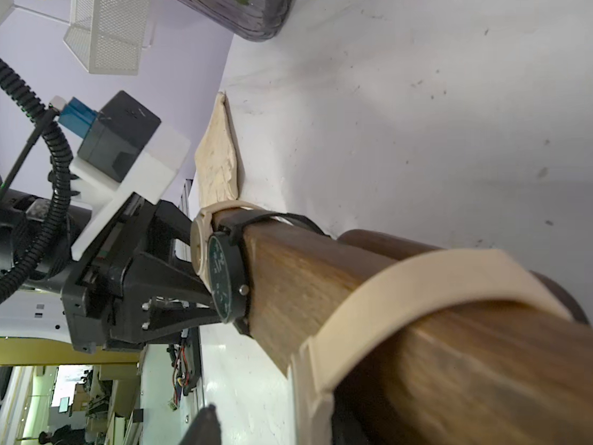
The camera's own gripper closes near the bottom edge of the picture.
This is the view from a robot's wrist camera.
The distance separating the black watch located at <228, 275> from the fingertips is 66 millimetres.
